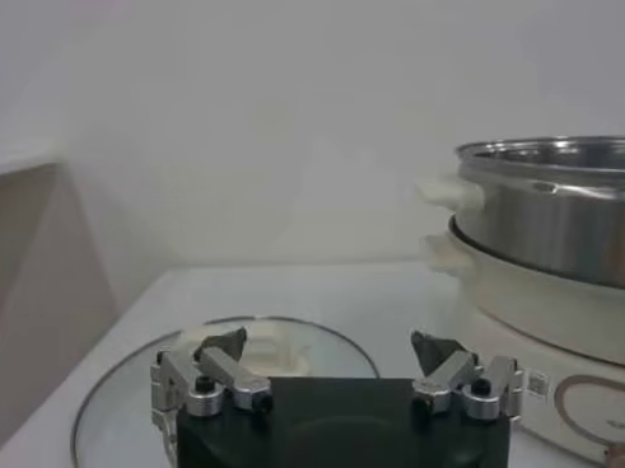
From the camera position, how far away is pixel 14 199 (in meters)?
0.740

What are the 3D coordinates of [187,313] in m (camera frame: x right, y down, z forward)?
(-0.169, 0.108, 0.568)

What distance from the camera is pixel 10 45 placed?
26.49 inches

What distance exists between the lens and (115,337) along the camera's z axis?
519 mm

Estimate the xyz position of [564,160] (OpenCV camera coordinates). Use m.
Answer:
(0.292, -0.085, 0.485)

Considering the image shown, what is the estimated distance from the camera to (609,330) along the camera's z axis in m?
0.271

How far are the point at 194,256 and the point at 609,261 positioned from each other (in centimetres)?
63.5

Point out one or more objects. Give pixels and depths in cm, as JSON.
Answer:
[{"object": "steamer", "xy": [593, 210], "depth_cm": 26.3}]

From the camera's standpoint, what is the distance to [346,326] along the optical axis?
512 millimetres

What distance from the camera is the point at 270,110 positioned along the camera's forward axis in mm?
686

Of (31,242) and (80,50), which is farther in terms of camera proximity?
(31,242)

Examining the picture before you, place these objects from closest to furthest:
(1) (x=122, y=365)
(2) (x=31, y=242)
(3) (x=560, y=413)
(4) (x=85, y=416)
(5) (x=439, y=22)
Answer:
(3) (x=560, y=413), (4) (x=85, y=416), (1) (x=122, y=365), (5) (x=439, y=22), (2) (x=31, y=242)

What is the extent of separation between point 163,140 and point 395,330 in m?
0.486

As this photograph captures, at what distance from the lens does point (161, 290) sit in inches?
25.58

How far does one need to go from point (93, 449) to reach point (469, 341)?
1.121 ft

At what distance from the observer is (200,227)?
29.18 inches

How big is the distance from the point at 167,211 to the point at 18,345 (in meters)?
0.425

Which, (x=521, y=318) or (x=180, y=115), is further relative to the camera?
(x=180, y=115)
